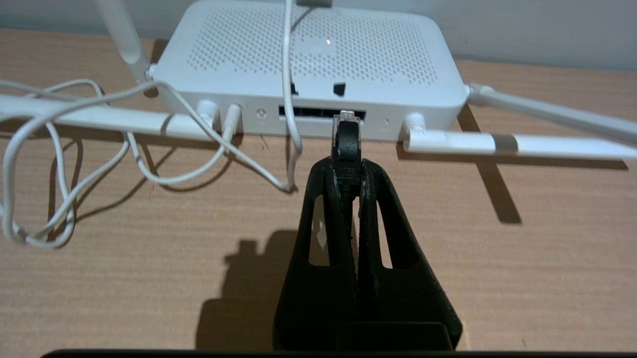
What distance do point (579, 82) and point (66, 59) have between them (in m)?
0.432

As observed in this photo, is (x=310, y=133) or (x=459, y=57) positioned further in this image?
(x=459, y=57)

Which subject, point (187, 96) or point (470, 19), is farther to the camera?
point (470, 19)

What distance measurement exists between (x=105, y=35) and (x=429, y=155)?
29.5 cm

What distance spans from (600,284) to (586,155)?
8.1cm

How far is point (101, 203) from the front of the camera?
0.597ft

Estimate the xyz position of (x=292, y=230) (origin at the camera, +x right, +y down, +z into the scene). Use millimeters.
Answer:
(-15, 26, 180)

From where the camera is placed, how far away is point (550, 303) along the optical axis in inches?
6.34

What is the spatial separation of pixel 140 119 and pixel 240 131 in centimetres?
6.0

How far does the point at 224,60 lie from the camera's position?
0.690 ft

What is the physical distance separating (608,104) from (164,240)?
344 millimetres

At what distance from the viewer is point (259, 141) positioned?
21.9cm

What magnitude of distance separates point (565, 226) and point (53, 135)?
30.2 centimetres

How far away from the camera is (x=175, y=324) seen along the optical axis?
0.144m

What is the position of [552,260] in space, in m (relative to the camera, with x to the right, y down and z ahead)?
(0.128, 0.042, 0.177)

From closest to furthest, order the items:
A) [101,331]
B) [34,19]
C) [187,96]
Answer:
[101,331]
[187,96]
[34,19]

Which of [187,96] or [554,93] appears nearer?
[187,96]

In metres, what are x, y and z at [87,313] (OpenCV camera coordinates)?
(-0.104, 0.059, 0.145)

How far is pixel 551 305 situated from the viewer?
160 mm

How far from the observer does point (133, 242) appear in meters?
0.169

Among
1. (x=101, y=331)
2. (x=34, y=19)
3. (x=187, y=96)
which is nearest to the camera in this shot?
(x=101, y=331)

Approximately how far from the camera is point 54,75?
0.243 m

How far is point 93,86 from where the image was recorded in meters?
0.234
